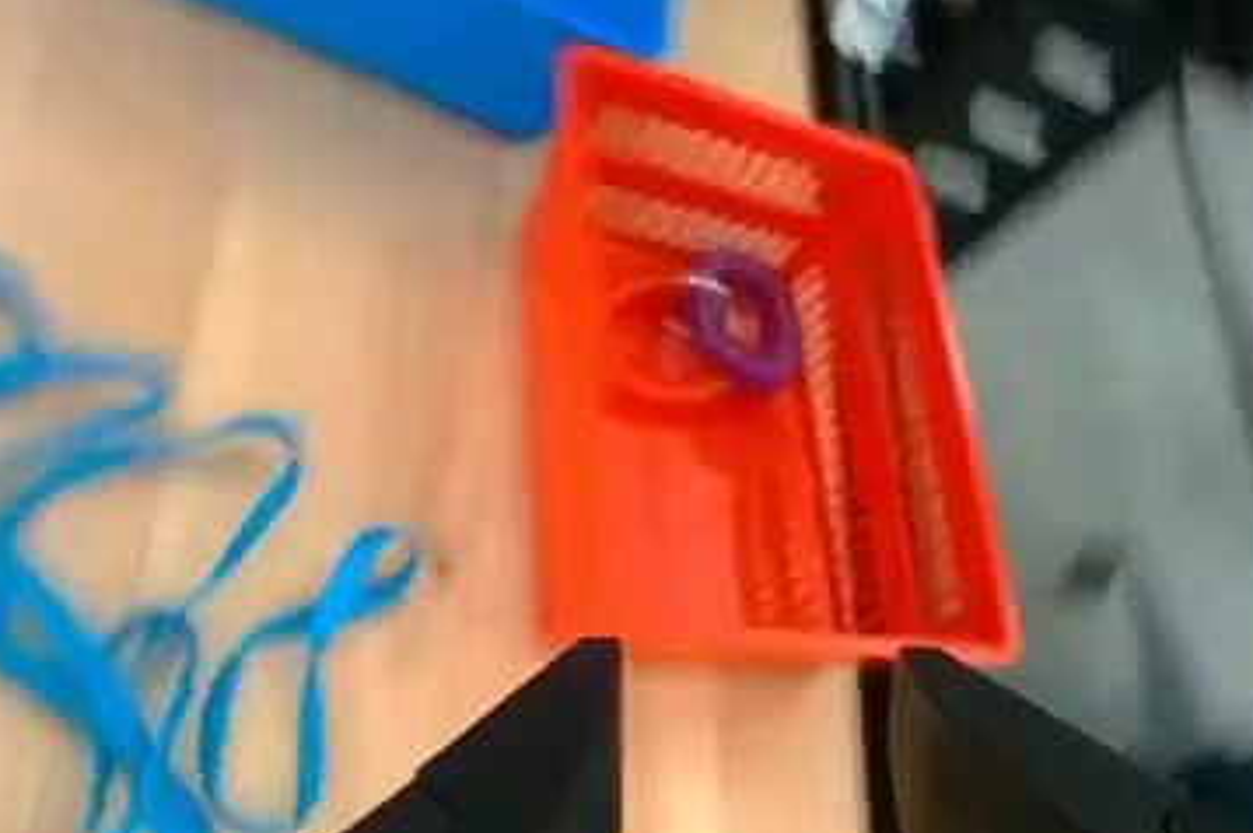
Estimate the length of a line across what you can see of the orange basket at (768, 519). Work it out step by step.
Actual size ~ 11.3 cm
Edge pixels: (530, 355), (957, 355)
Apparent size = 957 - 530 = 427 px
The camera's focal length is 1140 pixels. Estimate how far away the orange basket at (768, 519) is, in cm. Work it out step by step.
Distance from the camera = focal length * actual size / apparent size = 1140 * 11.3 / 427 = 30.2 cm
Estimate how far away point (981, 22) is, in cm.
53.7
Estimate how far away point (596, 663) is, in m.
0.099
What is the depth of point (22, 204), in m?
0.256
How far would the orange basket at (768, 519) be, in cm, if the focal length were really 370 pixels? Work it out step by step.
Distance from the camera = focal length * actual size / apparent size = 370 * 11.3 / 427 = 9.8 cm
